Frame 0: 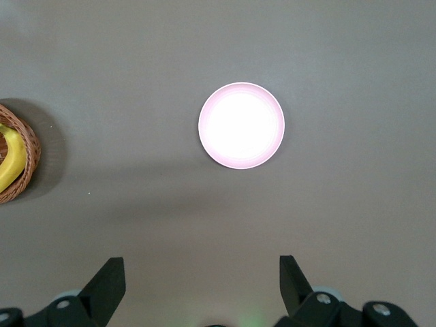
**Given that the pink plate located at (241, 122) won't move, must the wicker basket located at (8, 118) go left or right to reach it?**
right

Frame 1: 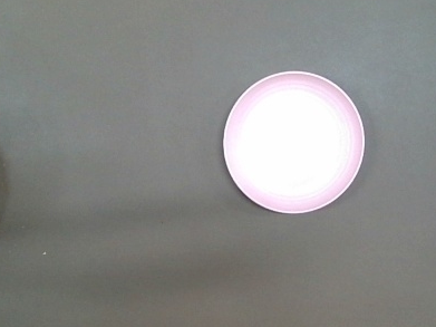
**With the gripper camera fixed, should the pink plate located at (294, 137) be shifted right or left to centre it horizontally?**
left

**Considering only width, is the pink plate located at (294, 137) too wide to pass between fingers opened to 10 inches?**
no

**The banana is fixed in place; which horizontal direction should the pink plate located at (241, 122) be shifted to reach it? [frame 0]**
left

